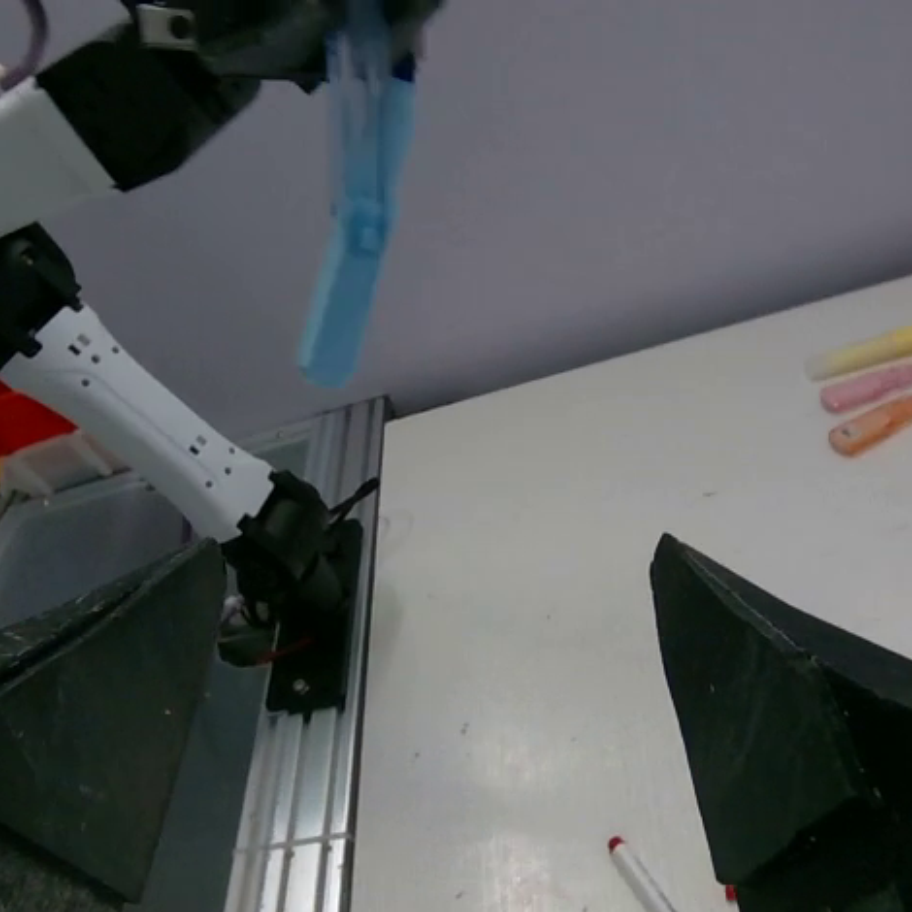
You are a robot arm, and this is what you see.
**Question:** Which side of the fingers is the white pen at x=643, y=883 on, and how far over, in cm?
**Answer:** About 11.4 cm right.

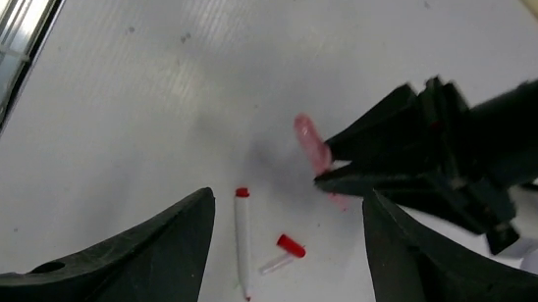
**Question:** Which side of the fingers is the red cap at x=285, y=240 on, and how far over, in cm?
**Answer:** About 1.0 cm left.

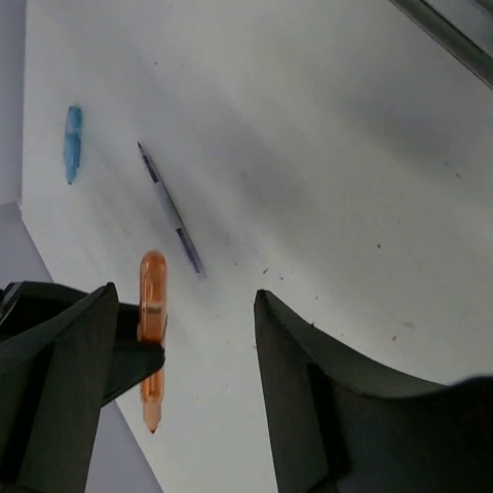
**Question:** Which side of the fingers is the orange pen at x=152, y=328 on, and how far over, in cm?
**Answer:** About 1.8 cm left.

